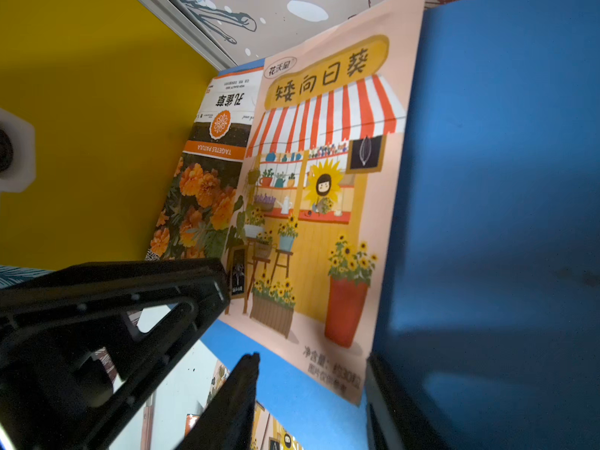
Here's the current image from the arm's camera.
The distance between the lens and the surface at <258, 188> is 16.0cm.
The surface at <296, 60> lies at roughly 16.8cm from the camera.
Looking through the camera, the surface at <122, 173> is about 21.0cm away.
